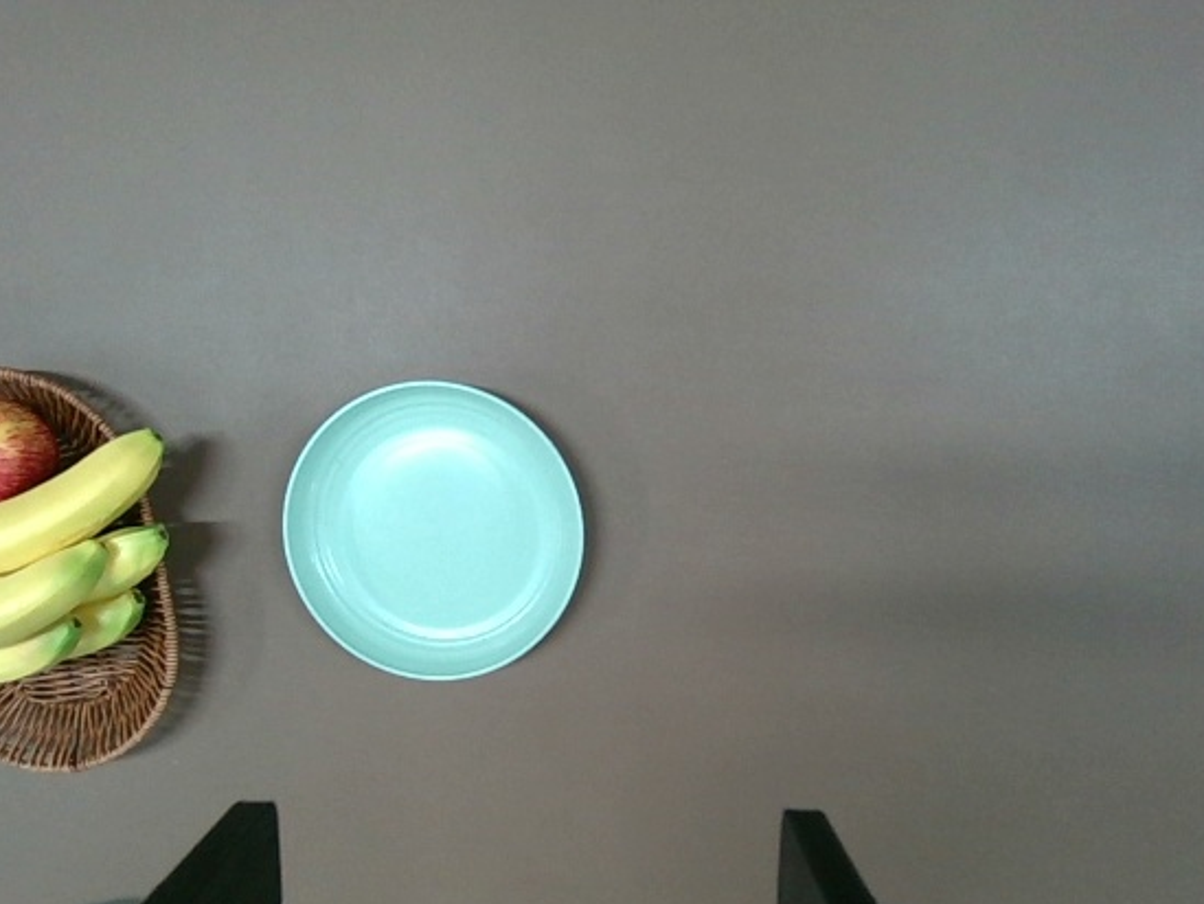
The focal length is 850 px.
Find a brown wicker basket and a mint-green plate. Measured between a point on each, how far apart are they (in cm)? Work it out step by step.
Brown wicker basket: at (75, 714), depth ~ 60.8 cm
Mint-green plate: at (435, 532), depth ~ 57.9 cm
Offset in the image plane ~ 29.6 cm
Depth offset = 60.8 - 57.9 = 2.9 cm
Total distance = sqrt(offset in the image plane**2 + depth offset**2) = sqrt(29.6**2 + 2.9**2) = 29.7 cm
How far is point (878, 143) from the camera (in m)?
0.525
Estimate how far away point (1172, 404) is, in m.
0.545
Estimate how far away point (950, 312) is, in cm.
54.1
